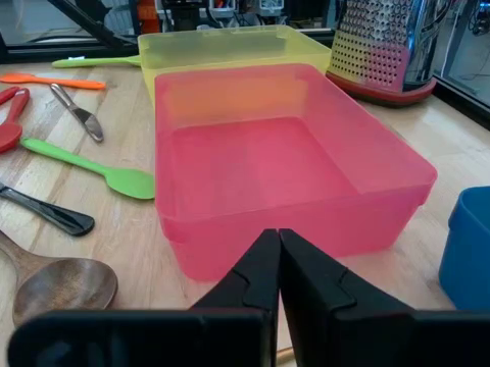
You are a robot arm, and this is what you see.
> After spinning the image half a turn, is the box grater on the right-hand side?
No
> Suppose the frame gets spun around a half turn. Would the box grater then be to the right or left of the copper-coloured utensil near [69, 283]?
Left
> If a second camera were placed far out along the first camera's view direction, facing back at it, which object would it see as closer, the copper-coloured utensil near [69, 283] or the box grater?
The box grater
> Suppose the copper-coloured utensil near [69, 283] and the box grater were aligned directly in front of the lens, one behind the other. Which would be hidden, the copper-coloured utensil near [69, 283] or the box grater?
The box grater
